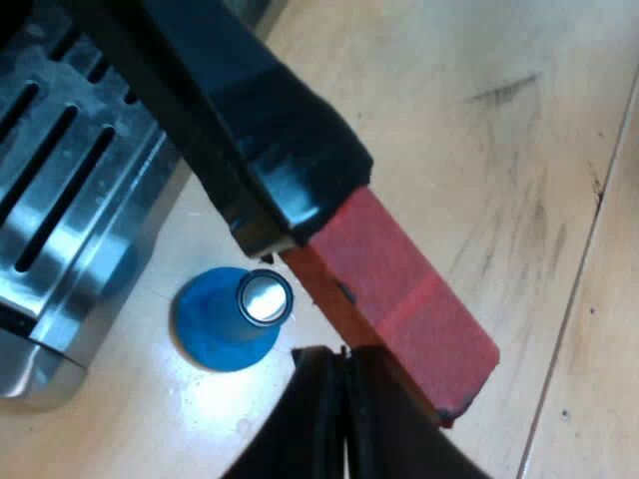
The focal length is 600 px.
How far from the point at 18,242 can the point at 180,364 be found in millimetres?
97

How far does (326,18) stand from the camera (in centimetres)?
36.1

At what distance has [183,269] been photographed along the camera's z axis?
0.296 meters

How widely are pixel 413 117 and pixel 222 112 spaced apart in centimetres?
27.2

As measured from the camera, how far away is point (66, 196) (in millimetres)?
228

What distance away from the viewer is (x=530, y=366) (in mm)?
362

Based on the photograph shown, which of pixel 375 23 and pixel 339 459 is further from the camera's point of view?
pixel 375 23

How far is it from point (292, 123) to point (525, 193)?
11.85 inches

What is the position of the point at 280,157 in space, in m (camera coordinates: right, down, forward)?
(-0.009, -0.019, 0.117)

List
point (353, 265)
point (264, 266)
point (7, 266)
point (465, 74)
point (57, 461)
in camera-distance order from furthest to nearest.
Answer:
point (465, 74), point (264, 266), point (57, 461), point (7, 266), point (353, 265)

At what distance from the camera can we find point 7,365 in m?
0.210

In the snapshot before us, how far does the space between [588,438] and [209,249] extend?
0.251 m

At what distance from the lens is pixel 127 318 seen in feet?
0.922

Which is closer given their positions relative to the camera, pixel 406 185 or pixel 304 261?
pixel 304 261

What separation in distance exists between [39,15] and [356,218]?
18.6 cm

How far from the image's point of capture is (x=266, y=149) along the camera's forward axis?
0.116 m

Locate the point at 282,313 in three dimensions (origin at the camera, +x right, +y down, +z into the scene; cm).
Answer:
(-1.8, 2.3, 24.0)

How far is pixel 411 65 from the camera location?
0.378 m

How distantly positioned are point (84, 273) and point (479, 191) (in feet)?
0.794

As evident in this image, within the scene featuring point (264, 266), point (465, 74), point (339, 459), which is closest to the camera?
point (339, 459)

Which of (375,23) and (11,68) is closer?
(11,68)

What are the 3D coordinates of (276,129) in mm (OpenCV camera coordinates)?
(-10, -24, 117)

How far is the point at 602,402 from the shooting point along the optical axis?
375 mm
